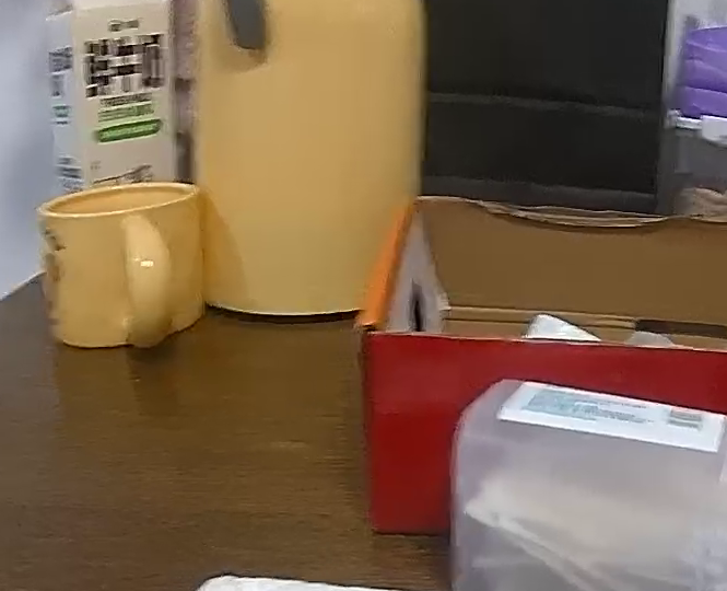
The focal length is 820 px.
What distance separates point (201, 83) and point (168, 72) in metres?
0.109

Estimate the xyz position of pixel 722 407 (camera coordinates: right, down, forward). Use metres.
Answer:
(0.108, 0.032, 0.230)

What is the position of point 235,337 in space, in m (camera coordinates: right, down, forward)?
(-0.071, 0.022, 0.450)

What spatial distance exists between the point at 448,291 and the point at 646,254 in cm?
11.5

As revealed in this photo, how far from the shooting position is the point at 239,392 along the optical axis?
38.1 centimetres

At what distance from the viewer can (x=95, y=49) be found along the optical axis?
524mm

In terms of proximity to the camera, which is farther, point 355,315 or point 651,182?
point 651,182

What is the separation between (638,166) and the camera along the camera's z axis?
562 mm

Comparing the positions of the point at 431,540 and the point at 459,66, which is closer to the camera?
the point at 431,540

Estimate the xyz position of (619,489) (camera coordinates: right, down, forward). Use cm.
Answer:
(6.0, 4.5, 18.2)

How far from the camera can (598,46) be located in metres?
0.546

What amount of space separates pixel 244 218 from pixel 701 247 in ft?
0.853

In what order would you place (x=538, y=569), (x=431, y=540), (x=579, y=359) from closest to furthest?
(x=538, y=569) → (x=579, y=359) → (x=431, y=540)

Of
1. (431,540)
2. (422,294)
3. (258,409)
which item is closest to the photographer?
(431,540)

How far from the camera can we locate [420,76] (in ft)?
1.603

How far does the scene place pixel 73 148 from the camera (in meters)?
0.544

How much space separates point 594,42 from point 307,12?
0.737 feet

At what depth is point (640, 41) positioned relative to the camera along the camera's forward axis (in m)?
0.537

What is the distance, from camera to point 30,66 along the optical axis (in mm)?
725

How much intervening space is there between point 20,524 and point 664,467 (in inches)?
8.86

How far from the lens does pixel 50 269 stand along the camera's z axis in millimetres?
443

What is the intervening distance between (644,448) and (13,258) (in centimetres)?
73.6

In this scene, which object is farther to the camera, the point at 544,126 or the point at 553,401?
the point at 544,126
